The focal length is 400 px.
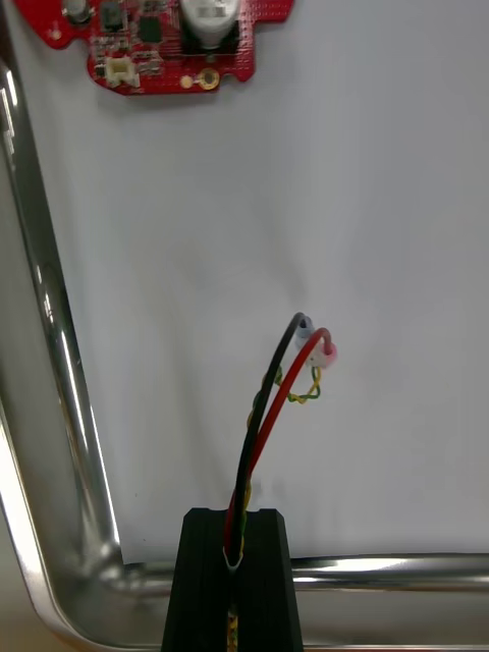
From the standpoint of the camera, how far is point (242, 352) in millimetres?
157

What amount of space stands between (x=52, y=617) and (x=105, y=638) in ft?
0.081

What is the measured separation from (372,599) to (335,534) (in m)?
0.032

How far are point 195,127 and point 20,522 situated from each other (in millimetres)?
160

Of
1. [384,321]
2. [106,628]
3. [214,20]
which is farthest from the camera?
[106,628]

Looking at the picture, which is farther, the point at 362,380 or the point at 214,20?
the point at 362,380

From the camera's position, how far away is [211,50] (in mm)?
120

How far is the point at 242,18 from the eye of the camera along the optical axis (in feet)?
0.392

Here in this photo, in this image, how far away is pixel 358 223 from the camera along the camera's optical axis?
0.462ft

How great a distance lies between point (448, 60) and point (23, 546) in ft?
0.756

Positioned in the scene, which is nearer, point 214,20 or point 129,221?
point 214,20

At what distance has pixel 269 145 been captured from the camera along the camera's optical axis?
13.5 centimetres

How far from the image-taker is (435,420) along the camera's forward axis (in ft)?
0.530

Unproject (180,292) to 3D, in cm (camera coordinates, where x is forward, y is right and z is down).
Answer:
(15.1, -2.1, -1.2)

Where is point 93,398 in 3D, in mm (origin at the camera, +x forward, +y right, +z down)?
(167, -59, 31)

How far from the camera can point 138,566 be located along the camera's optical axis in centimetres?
19.1

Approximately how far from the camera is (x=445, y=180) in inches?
5.32
